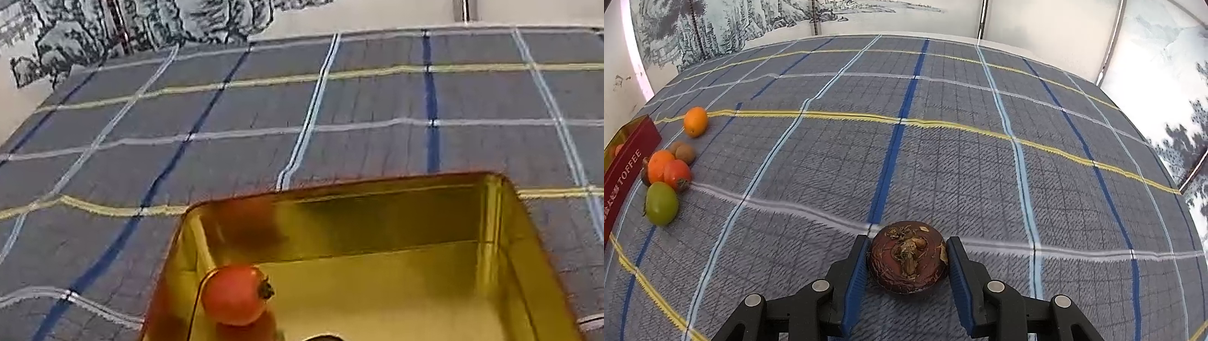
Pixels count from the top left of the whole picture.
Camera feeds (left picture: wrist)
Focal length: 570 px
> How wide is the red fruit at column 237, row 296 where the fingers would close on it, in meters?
0.037 m.
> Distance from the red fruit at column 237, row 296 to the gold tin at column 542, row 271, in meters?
0.146 m.
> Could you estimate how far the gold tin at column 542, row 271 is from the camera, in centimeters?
22.2 cm.
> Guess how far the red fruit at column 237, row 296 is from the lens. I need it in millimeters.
280 mm.
